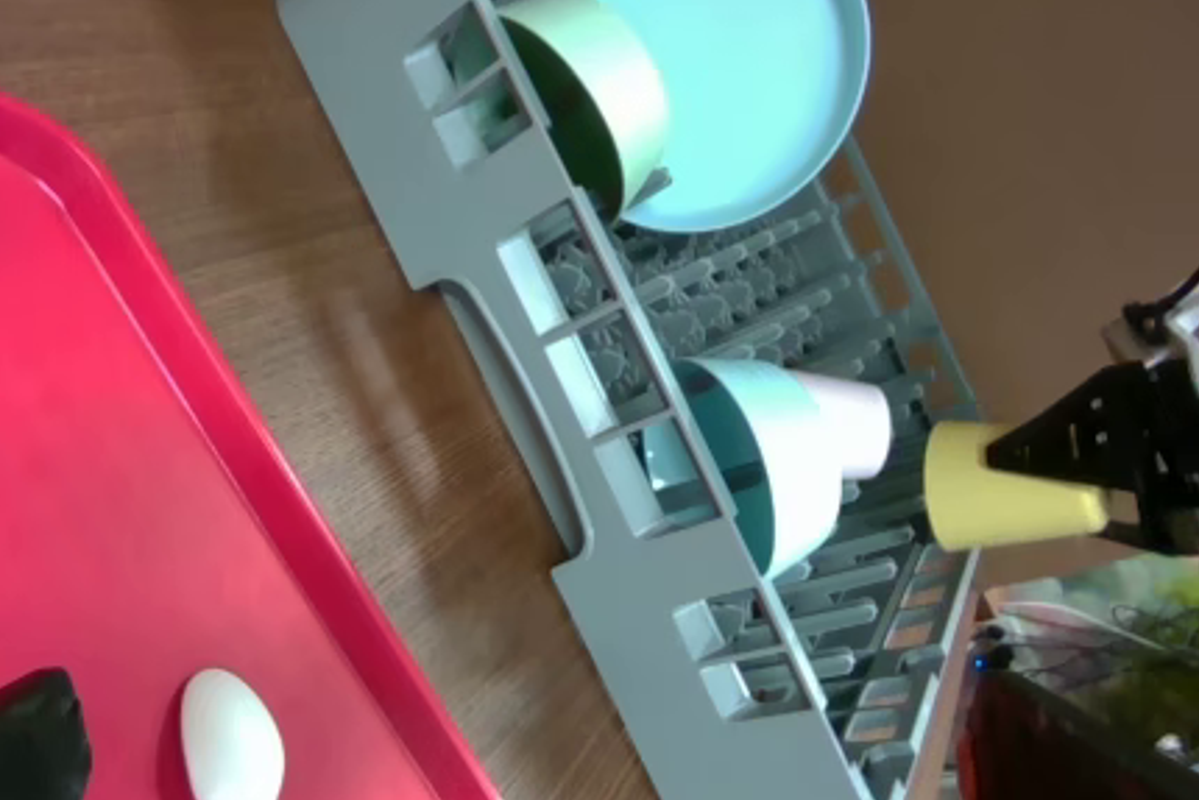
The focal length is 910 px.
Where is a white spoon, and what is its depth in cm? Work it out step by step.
Location: (230, 726)
Edge pixels: (191, 781), (280, 781)
Apparent size = 280 − 191 = 89 px
Physical size ≈ 2.8 cm
Depth = focal length × physical size ÷ apparent size = 910 × 2.8 ÷ 89 = 28.6 cm
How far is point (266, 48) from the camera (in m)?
0.425
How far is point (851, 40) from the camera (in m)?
0.471
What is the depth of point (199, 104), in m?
0.384
